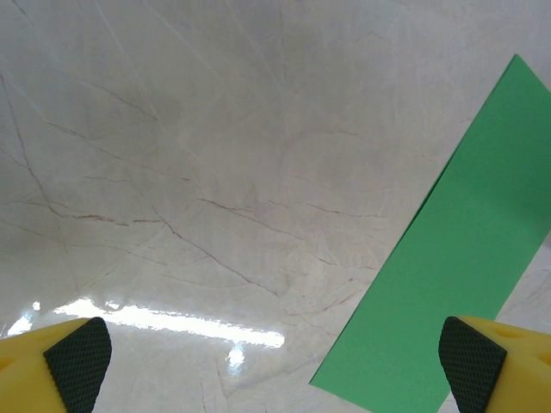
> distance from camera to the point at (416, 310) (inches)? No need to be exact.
7
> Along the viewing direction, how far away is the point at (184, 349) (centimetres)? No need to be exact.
14
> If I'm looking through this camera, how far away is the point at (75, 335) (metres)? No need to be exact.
0.08
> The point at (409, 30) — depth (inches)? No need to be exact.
6
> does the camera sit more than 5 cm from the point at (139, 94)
yes
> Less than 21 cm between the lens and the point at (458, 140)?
yes
